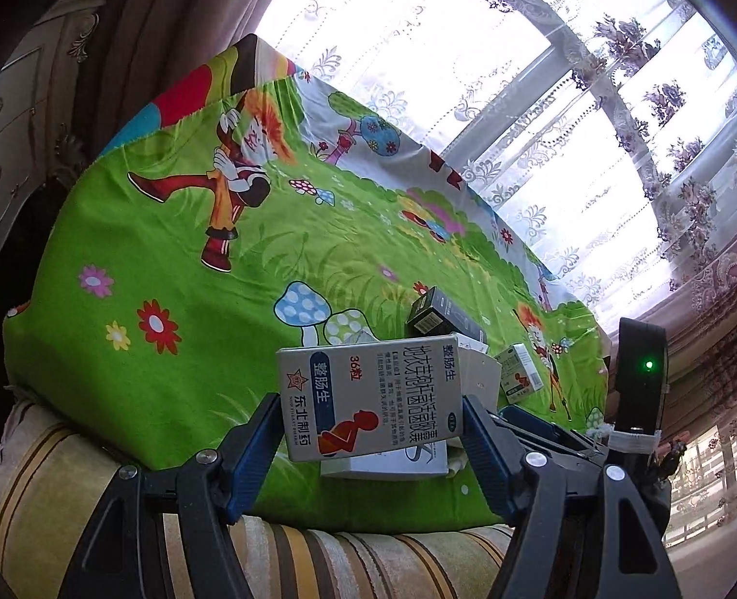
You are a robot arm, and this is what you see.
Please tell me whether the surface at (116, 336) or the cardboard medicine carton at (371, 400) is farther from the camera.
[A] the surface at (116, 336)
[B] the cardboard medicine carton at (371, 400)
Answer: A
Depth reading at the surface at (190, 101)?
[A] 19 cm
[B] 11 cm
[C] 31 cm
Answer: A
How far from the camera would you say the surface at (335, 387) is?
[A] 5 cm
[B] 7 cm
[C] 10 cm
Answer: C
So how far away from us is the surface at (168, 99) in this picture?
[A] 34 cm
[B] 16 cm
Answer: B
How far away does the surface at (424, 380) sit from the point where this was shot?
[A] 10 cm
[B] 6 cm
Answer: A
